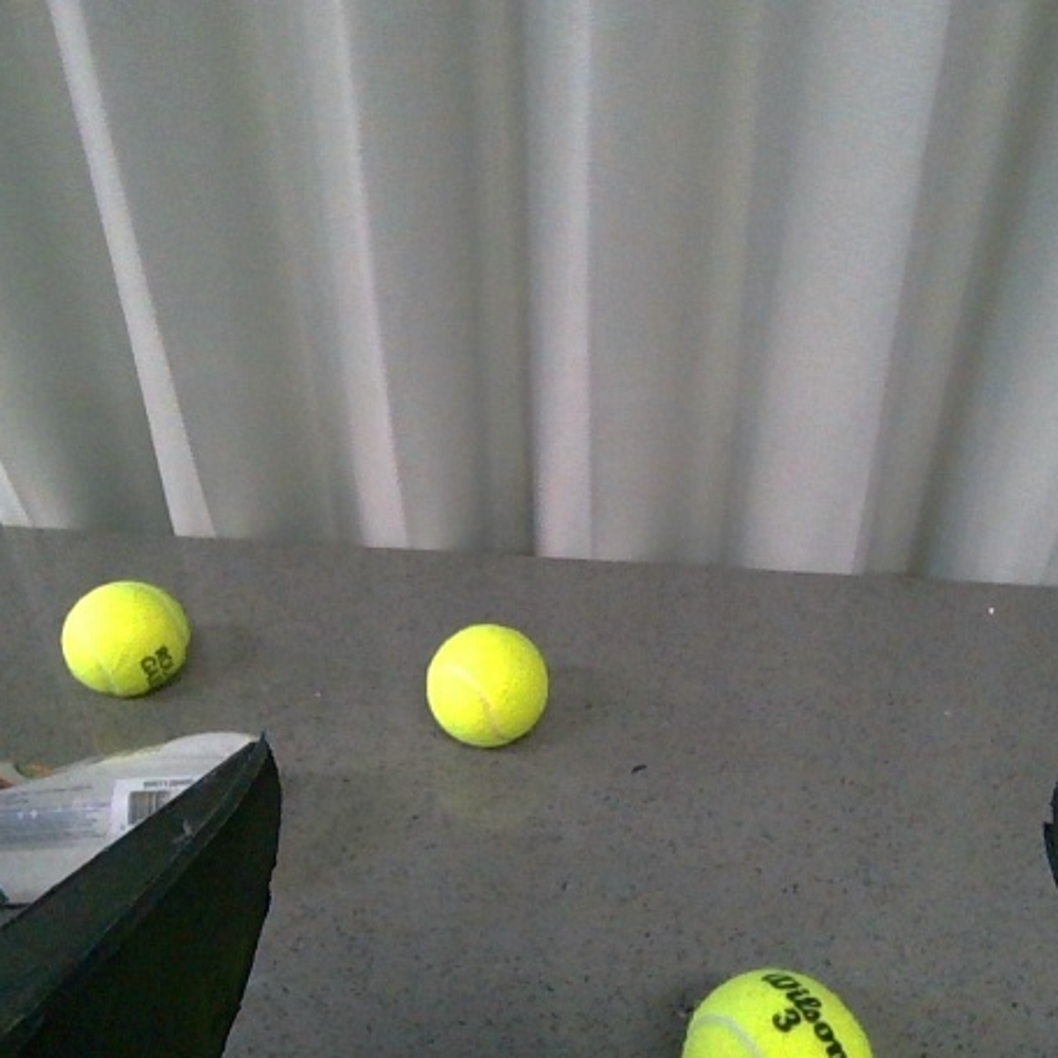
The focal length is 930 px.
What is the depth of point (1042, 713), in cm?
56.0
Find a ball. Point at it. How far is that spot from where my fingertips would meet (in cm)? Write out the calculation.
Where the fingertips would meet: at (646, 775), depth ~ 10.0 cm
Ball: at (776, 1045), depth ~ 30.6 cm
Ahead = object depth - fingertip depth = 30.6 - 10.0 = 20.6 cm
Right of the fingertips ~ 5.9 cm
Down from the fingertips ~ 13.7 cm
Total distance = sqrt(ahead**2 + right**2 + down**2) = sqrt(20.6**2 + 5.9**2 + 13.7**2) = 25.4 cm
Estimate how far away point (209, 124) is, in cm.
59.0
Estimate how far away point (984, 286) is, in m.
0.623
